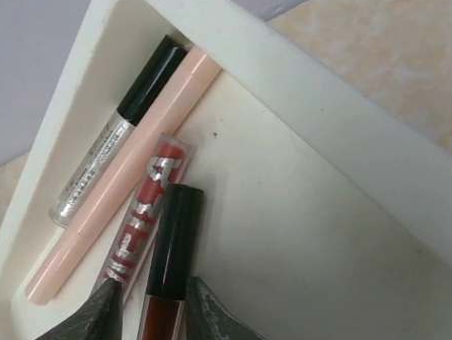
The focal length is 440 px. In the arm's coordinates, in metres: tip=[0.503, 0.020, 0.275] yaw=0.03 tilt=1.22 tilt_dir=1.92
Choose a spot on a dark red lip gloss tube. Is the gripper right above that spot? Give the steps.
Dark red lip gloss tube: pixel (182, 209)
Where the gripper would land: (154, 283)
Gap right in the picture ≈ 0.012 m
Gap up in the picture ≈ 0.025 m
Picture right, in the arm's axes = (cos(yaw), sin(yaw)) = (cos(0.03), sin(0.03)) = (1.000, 0.030)
Picture up, in the arm's axes = (-sin(yaw), cos(yaw)) = (-0.030, 1.000)
Move = gap right * picture right + gap up * picture up = 0.012 * (1.000, 0.030) + 0.025 * (-0.030, 1.000) = (0.011, 0.025) m
Goal = tip + move = (0.503, 0.020) + (0.011, 0.025) = (0.514, 0.045) m
Length of the move = sqrt(0.011^2 + 0.025^2) = 0.027 m
Lined up (within 0.02 m)? 0.027 >= 0.02, so no
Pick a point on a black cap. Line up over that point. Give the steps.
Black cap: pixel (167, 57)
Where the gripper would land: (154, 283)
Gap right in the picture ≈ 0.009 m
Gap up in the picture ≈ 0.081 m
Picture right, in the arm's axes = (cos(yaw), sin(yaw)) = (cos(0.03), sin(0.03)) = (1.000, 0.030)
Picture up, in the arm's axes = (-sin(yaw), cos(yaw)) = (-0.030, 1.000)
Move = gap right * picture right + gap up * picture up = 0.009 * (1.000, 0.030) + 0.081 * (-0.030, 1.000) = (0.007, 0.081) m
Goal = tip + move = (0.503, 0.020) + (0.007, 0.081) = (0.510, 0.101) m
Length of the move = sqrt(0.007^2 + 0.081^2) = 0.081 m
Already lined up (within 0.02 m)? 0.081 >= 0.02, so no
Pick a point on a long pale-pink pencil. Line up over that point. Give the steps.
Long pale-pink pencil: pixel (197, 70)
Where the gripper would land: (154, 283)
Gap right in the picture ≈ 0.020 m
Gap up in the picture ≈ 0.072 m
Picture right, in the arm's axes = (cos(yaw), sin(yaw)) = (cos(0.03), sin(0.03)) = (1.000, 0.030)
Picture up, in the arm's axes = (-sin(yaw), cos(yaw)) = (-0.030, 1.000)
Move = gap right * picture right + gap up * picture up = 0.020 * (1.000, 0.030) + 0.072 * (-0.030, 1.000) = (0.018, 0.073) m
Goal = tip + move = (0.503, 0.020) + (0.018, 0.073) = (0.521, 0.093) m
Length of the move = sqrt(0.018^2 + 0.073^2) = 0.075 m
Already lined up (within 0.02 m)? 0.075 >= 0.02, so no
